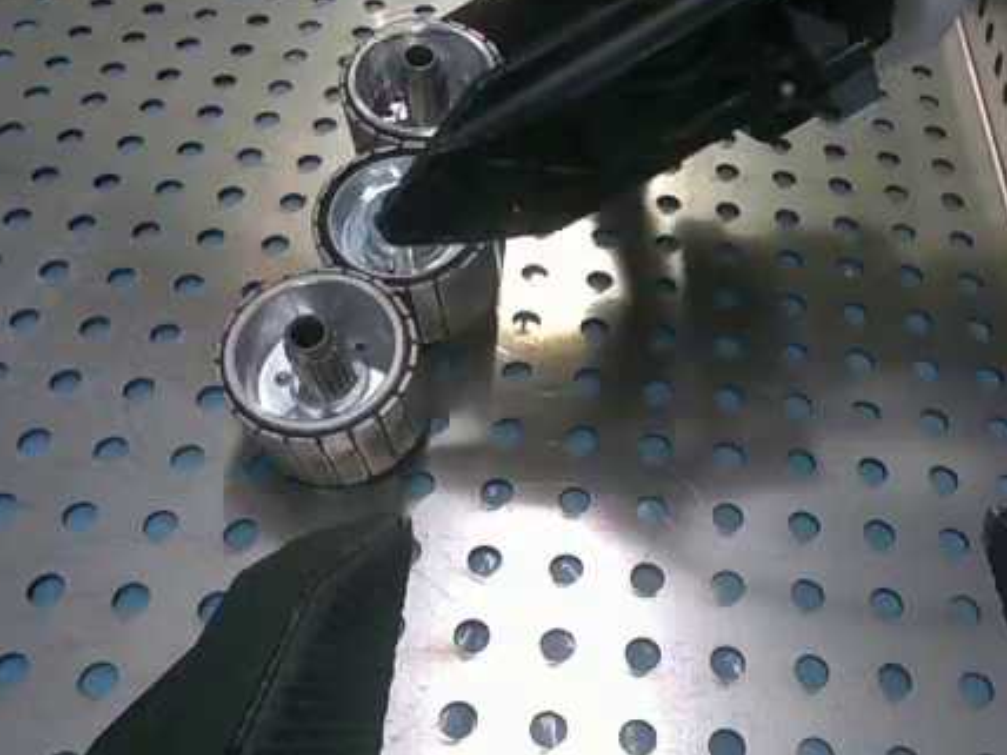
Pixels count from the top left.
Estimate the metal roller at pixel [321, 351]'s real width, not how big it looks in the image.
3.4cm
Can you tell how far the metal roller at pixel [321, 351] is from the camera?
15.8cm
